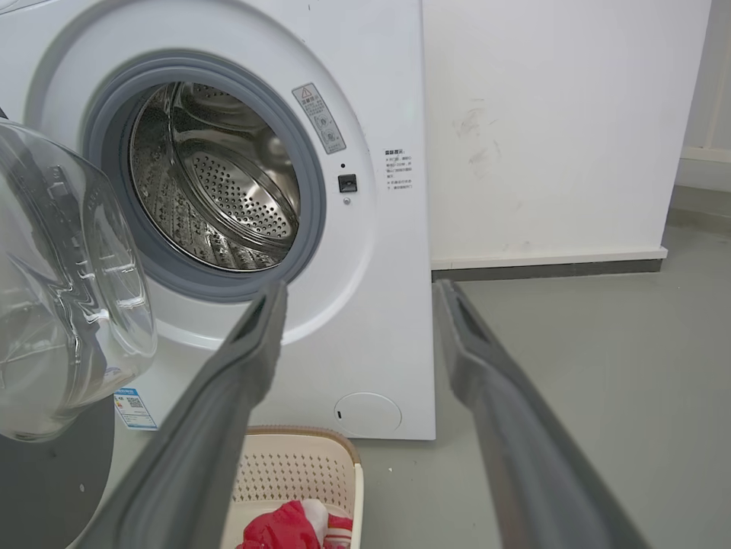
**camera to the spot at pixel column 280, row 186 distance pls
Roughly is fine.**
It's about 87 centimeters away.

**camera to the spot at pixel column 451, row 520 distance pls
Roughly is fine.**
It's about 57 centimeters away.

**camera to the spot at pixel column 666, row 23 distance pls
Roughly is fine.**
It's about 81 centimeters away.

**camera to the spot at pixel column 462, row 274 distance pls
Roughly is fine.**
It's about 113 centimeters away.

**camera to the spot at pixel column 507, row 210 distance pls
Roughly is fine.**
It's about 105 centimeters away.

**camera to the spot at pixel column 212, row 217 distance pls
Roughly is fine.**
It's about 86 centimeters away.

